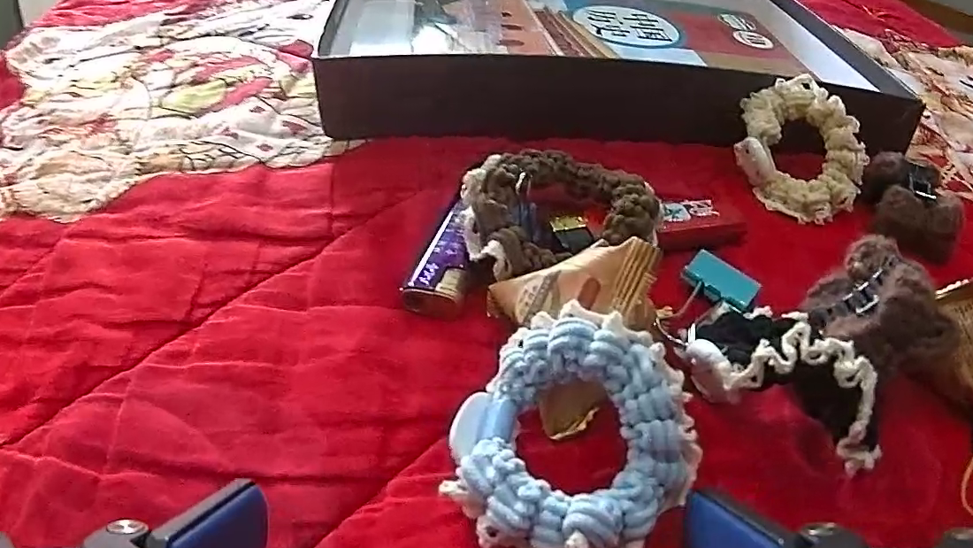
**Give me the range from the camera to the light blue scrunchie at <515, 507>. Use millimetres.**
149 mm.

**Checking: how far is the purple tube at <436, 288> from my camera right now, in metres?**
0.214 m.

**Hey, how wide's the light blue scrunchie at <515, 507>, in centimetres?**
5.7 cm.

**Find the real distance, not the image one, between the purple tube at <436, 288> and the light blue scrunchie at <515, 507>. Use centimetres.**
8.8 cm.

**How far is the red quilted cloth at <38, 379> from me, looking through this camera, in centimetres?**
18.8 cm.

